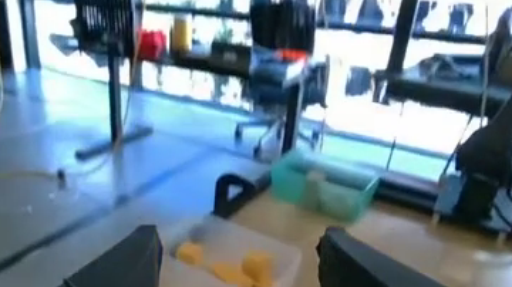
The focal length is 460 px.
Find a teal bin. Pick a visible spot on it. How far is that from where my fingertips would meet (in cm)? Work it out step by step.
Where the fingertips would meet: pixel (238, 250), depth: about 11.0 cm
Teal bin: pixel (323, 183), depth: about 86.0 cm
Ahead = object depth - fingertip depth = 86.0 - 11.0 = 75.0 cm
Right of the fingertips: about 22.7 cm
Down from the fingertips: about 0.6 cm
Total distance = sqrt(ahead^2 + right^2 + down^2) = sqrt(75.0^2 + 22.7^2 + 0.6^2) = 78.4 cm
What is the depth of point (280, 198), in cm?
92.2
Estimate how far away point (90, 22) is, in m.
2.745
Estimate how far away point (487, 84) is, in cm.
113.8
